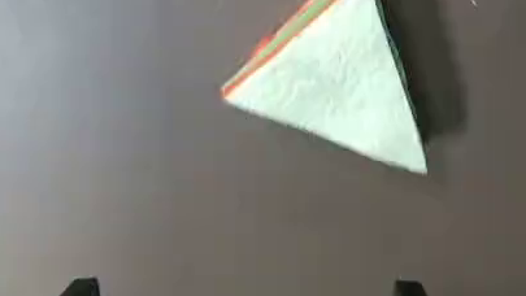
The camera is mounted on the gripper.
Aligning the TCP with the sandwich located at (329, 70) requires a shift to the right.
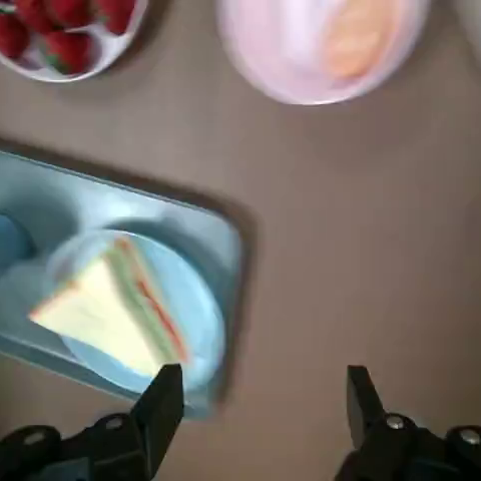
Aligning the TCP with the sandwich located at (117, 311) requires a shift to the left.
